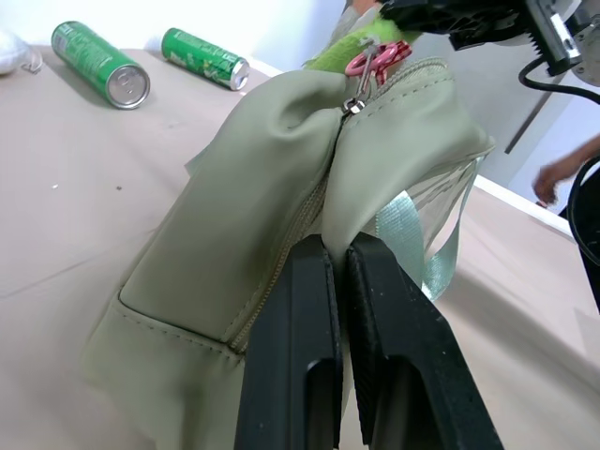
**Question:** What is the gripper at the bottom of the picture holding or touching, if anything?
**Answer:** It is pinching the soft grey-green material of a zippered bag.

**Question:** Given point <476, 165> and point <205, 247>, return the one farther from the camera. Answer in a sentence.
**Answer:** Of point <476, 165> and point <205, 247>, the camera is farther from point <476, 165>.

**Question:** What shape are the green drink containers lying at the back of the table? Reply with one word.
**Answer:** Cylindrical

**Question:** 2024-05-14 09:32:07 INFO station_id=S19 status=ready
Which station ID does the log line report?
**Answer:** Station S19

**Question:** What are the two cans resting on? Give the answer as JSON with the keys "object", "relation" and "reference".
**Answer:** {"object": "two cans", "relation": "on", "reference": "table"}

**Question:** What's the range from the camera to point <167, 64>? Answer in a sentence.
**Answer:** The range from the camera to point <167, 64> is 60.3 cm.

